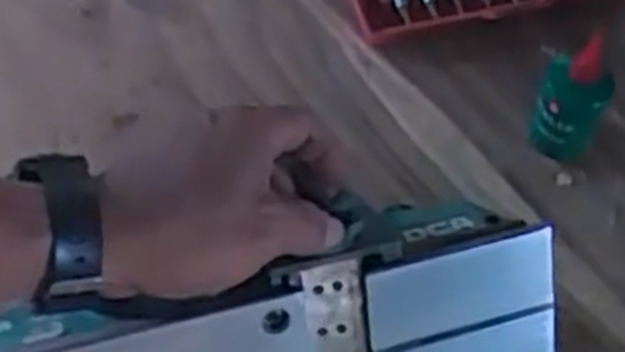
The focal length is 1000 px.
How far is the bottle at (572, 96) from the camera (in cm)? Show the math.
Edge pixels: (602, 36), (543, 154)
True size ≈ 9.1 cm
Size in pixels = √((602 - 543)² + (154 - 36)²) = 132 px
Distance from the camera = focal length · true size / size in pixels = 1000 · 9.1 / 132 = 68.9 cm
